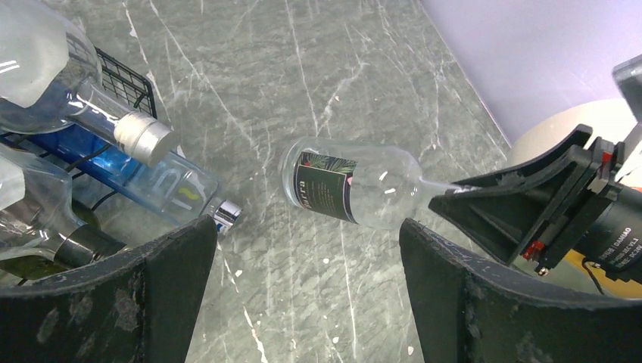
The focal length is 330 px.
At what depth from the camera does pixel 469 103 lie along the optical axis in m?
0.67

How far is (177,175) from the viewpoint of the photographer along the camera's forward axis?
32.7 cm

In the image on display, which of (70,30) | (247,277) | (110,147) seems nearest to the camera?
(70,30)

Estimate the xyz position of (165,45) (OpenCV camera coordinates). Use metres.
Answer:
(-0.219, -0.195, 0.458)

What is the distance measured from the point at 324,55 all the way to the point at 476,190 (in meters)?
0.39

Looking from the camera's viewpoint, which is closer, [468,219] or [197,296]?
[197,296]

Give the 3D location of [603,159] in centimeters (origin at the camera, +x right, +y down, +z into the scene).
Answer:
(18.8, -1.6, 21.4)

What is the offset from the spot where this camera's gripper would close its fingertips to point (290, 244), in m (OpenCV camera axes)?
(-0.032, 0.060, 0.268)

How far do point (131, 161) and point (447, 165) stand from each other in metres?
0.49

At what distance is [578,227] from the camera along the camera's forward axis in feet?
0.71

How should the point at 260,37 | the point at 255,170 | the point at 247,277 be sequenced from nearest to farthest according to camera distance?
the point at 247,277 < the point at 255,170 < the point at 260,37

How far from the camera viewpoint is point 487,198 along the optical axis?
0.26 meters

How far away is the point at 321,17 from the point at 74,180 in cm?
47.5

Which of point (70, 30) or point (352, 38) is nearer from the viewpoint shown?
point (70, 30)

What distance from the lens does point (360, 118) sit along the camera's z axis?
0.54m

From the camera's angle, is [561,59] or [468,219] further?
[561,59]

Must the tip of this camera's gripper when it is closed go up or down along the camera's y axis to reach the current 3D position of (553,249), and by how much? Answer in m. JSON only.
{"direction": "down", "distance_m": 0.030}

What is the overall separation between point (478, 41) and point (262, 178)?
0.59m

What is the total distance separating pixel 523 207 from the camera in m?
0.24

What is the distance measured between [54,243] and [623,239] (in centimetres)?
36.1

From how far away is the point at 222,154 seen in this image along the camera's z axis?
429mm

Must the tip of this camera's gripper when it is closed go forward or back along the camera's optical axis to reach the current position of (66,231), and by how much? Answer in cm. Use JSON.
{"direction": "forward", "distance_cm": 5.5}

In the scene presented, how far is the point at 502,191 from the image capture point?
0.24m

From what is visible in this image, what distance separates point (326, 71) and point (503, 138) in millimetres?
397

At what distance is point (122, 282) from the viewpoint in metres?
0.08

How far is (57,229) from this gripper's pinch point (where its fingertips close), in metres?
0.17

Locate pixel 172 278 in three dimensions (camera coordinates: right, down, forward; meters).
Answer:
(-0.047, 0.030, 0.104)
